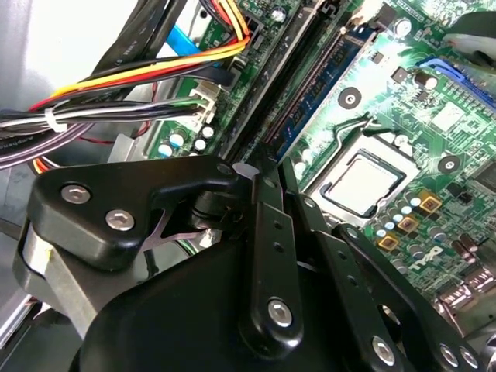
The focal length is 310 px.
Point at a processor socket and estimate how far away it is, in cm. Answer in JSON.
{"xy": [367, 173], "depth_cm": 17.9}
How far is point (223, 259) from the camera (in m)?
0.082
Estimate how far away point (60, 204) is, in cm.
6.9
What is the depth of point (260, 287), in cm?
6.9
